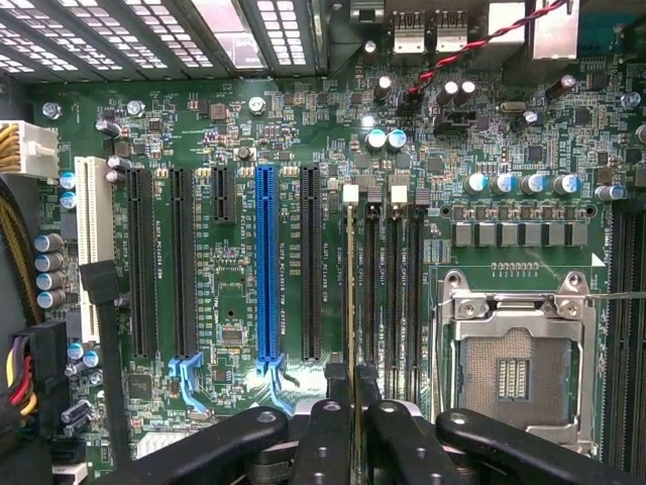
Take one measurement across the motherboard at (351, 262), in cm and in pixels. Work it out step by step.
Real size ≈ 26.3 cm
Edge pixels: (63, 273), (610, 253)
Size in the image = √((610 − 63)² + (273 − 253)²) = 547 px
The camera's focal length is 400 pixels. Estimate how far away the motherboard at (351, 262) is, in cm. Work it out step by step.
Depth = focal length × real size / size in the image = 400 × 26.3 / 547 = 19.2 cm
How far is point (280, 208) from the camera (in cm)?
18.9
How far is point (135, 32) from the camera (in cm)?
14.2
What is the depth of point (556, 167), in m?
0.18
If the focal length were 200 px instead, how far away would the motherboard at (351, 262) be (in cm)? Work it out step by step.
Depth = focal length × real size / size in the image = 200 × 26.3 / 547 = 9.6 cm
